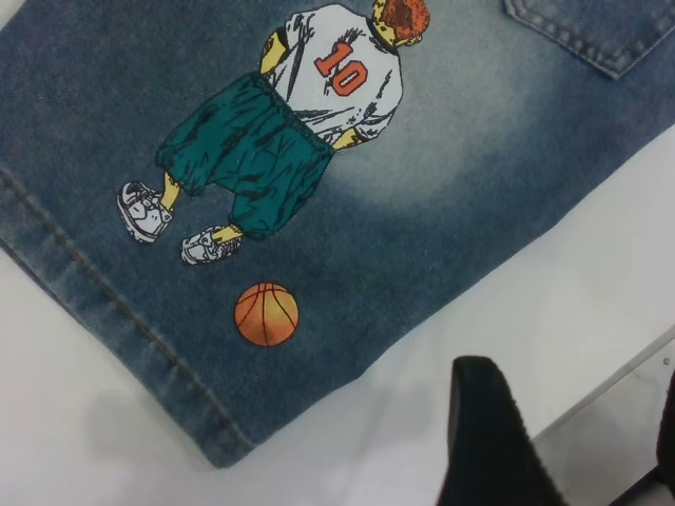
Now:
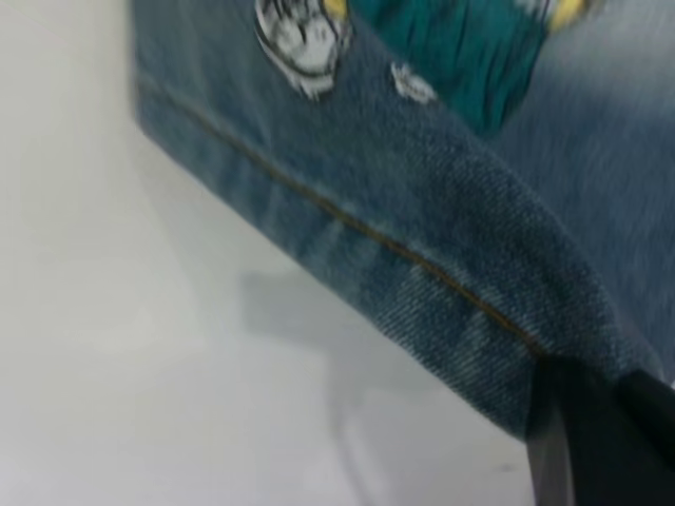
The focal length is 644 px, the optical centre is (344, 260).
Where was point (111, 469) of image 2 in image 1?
out of view
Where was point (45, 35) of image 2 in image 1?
out of view
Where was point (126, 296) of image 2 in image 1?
out of view
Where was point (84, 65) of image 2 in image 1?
out of view
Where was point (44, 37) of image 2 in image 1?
out of view
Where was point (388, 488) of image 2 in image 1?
out of view
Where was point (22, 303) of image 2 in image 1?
out of view
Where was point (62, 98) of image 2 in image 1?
out of view
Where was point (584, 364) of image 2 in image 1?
on the gripper
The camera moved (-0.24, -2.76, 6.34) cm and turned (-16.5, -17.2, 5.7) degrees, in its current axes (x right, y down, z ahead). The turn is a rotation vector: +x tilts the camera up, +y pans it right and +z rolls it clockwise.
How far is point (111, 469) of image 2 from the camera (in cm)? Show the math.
In image 1: out of view, so can't triangulate
Estimated depth ~ 26.8 cm
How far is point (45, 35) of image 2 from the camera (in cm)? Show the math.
In image 1: out of view, so can't triangulate
Estimated depth ~ 21.6 cm
